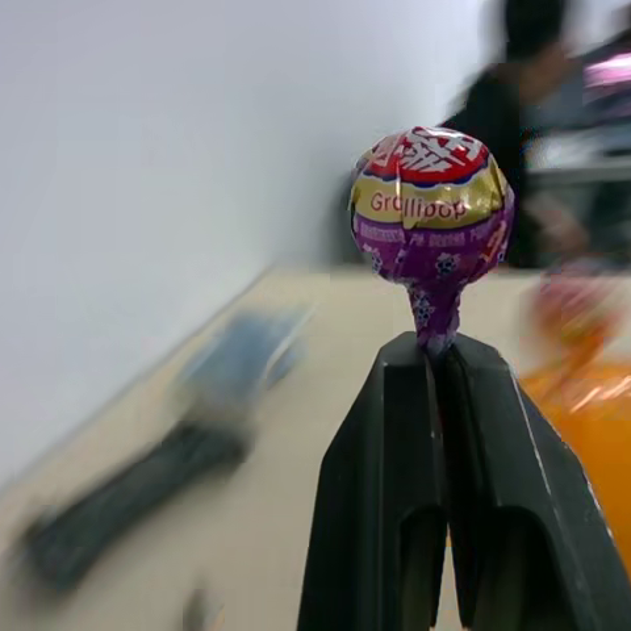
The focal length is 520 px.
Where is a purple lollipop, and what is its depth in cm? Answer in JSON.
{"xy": [430, 210], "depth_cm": 8.4}
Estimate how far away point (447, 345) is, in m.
0.09
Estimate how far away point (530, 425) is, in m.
0.07
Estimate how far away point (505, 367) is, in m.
0.08
